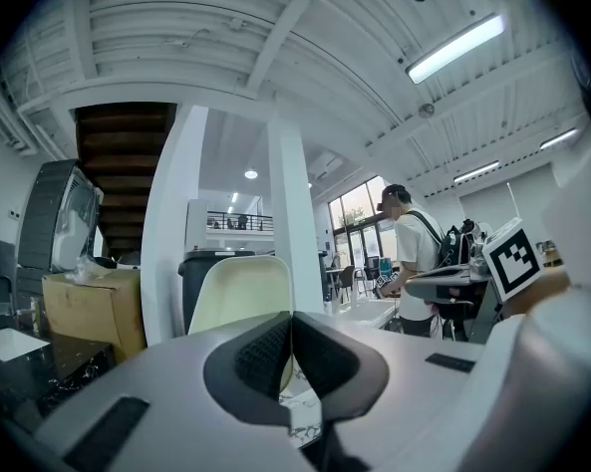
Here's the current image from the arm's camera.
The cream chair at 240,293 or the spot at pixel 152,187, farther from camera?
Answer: It's the spot at pixel 152,187.
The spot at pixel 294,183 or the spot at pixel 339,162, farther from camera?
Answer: It's the spot at pixel 339,162.
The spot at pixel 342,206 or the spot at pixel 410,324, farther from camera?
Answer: It's the spot at pixel 342,206.
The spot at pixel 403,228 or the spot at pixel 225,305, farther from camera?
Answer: It's the spot at pixel 403,228.
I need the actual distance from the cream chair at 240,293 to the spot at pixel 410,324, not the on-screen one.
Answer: About 116.0 centimeters.
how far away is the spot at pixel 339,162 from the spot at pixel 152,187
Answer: It comes to 527.4 centimeters.
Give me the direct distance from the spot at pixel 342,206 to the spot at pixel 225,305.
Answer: Roughly 657.2 centimeters.
